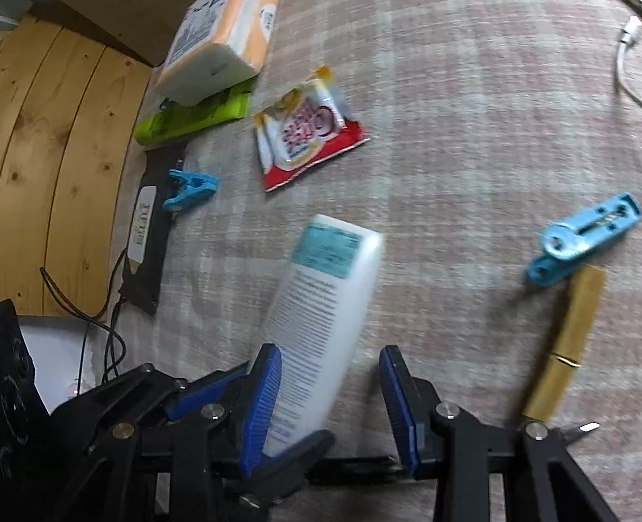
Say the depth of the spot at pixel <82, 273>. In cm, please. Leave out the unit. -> 29
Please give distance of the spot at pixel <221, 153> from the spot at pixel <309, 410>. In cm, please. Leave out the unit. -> 18
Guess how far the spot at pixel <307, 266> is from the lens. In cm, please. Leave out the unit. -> 13
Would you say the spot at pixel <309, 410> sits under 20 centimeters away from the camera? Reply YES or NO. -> YES.
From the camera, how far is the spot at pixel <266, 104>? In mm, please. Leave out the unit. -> 190
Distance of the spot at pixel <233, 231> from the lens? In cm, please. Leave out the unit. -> 19
